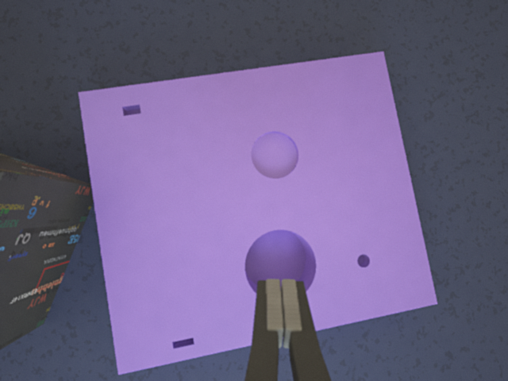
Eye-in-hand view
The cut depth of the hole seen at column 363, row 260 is 0.3 in.
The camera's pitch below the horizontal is 84 degrees.
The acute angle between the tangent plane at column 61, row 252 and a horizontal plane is 90 degrees.
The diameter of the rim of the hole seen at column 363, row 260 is 0.3 in.
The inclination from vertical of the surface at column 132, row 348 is 90 degrees.
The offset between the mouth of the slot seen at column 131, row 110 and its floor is 0.3 in.
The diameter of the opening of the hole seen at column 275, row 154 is 1.3 in.
